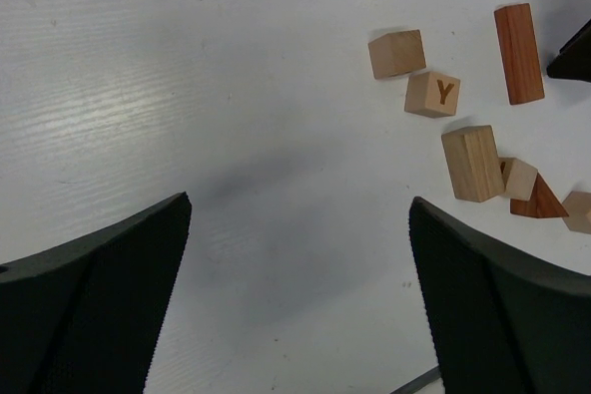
Suppose the planner flips the frame vertically. Which side, right or left, holds the reddish wedge?

right

Which side edge, left or right, would the plain tan cube @ [395, 54] leave the frame through if it took the longest horizontal path out?

left

Seen from behind a backlit sign showing this photo, does the reddish wedge appear to the right or left of the plain tan cube @ [395, 54]?

left

